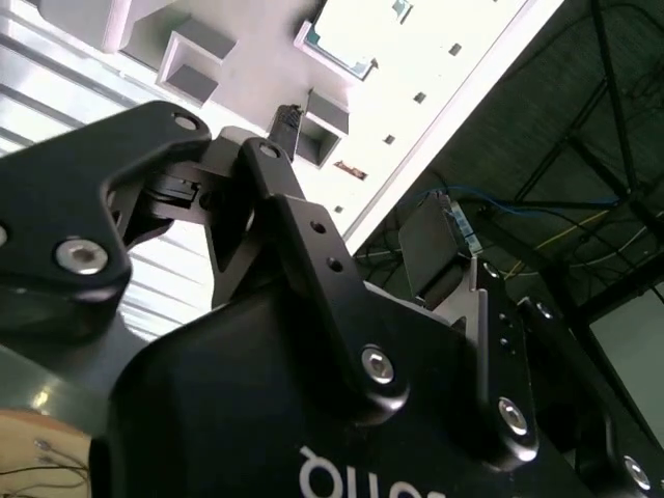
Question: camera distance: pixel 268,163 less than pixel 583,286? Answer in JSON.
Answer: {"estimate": true}

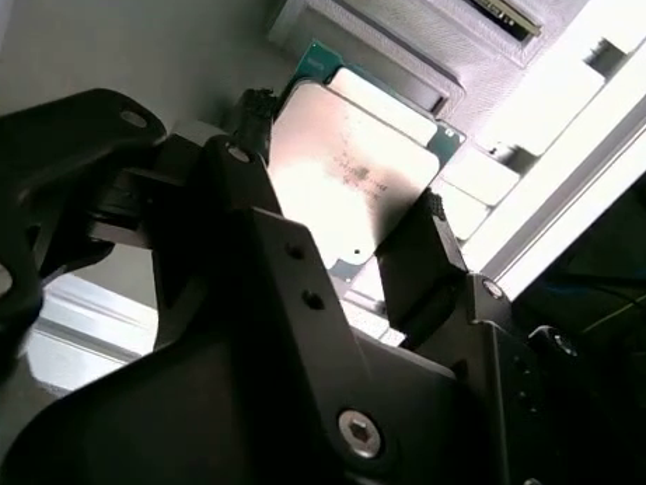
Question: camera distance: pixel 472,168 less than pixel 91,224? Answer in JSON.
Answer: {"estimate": false}

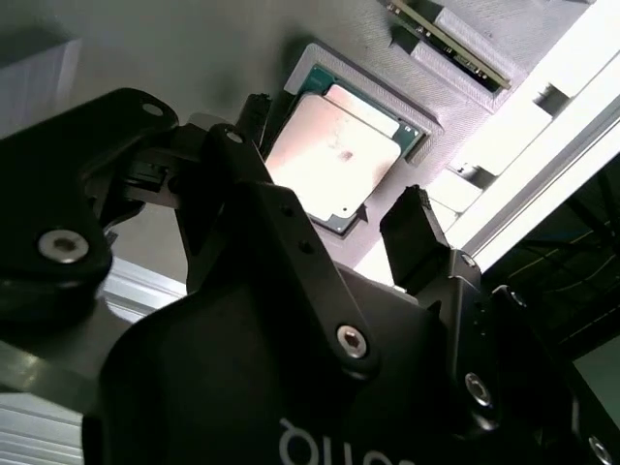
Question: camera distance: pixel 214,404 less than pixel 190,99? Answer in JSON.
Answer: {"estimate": true}

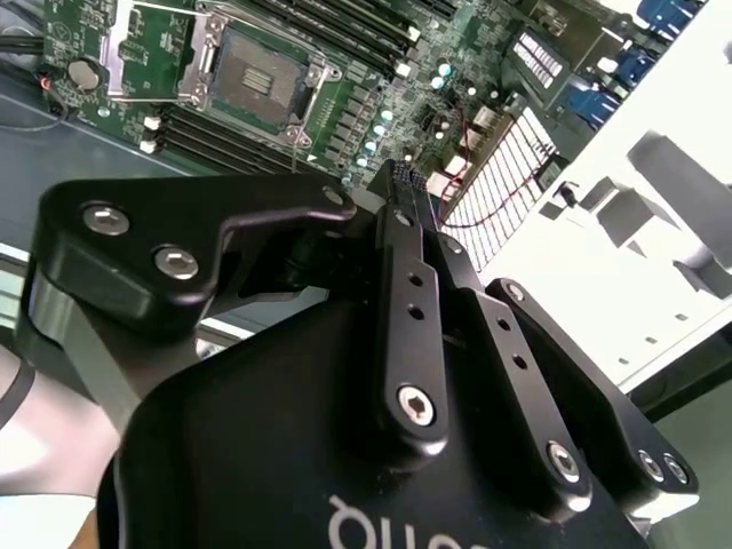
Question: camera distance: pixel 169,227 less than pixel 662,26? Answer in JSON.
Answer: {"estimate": true}

